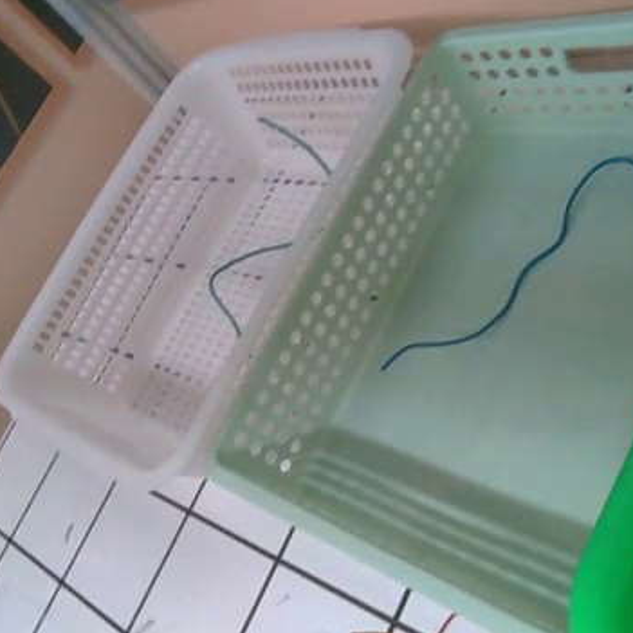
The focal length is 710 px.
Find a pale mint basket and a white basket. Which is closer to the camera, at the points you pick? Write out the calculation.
Pale mint basket: at (457, 467), depth ≈ 43.0 cm
White basket: at (125, 359), depth ≈ 63.8 cm
Comparison: 43.0 < 63.8
Closer to the camera: pale mint basket
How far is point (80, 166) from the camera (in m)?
0.812
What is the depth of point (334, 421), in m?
0.495
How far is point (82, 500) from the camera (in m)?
0.619
